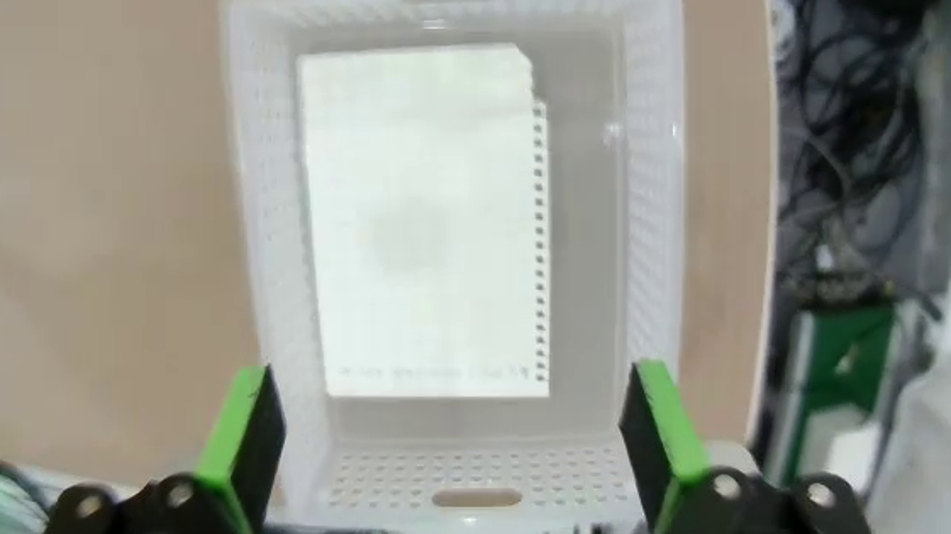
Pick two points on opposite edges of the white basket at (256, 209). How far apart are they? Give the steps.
Real size ~ 21.2 cm
Opposite edges: (248, 251), (682, 251)
Size in pixels = 682 - 248 = 434 px
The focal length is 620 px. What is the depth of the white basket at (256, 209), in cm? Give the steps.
Depth = focal length * real size / size in pixels = 620 * 21.2 / 434 = 30.3 cm
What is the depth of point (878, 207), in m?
1.180
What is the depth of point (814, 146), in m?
1.164
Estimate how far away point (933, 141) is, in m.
1.149
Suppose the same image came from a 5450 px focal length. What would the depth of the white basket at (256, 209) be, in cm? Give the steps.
Depth = focal length * real size / size in pixels = 5450 * 21.2 / 434 = 266.2 cm
